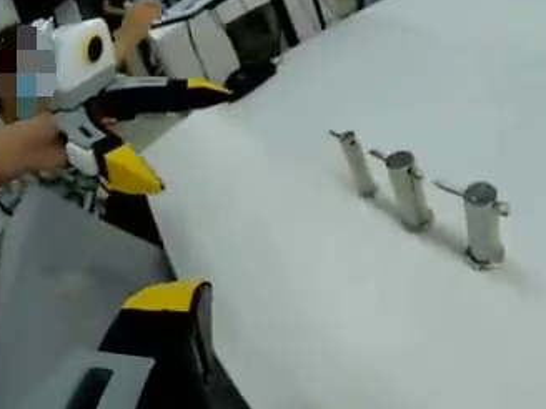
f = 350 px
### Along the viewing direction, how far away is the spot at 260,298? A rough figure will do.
approx. 11 in

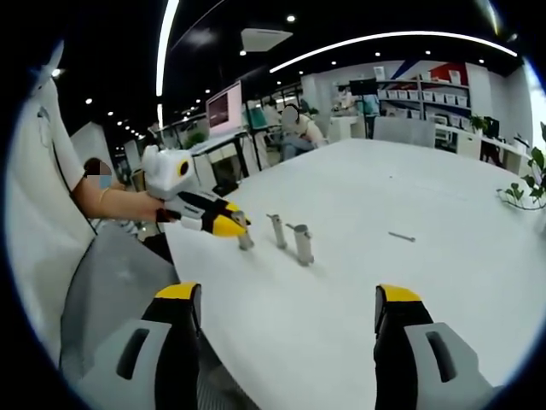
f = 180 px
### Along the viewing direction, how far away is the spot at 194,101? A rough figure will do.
approx. 173 in

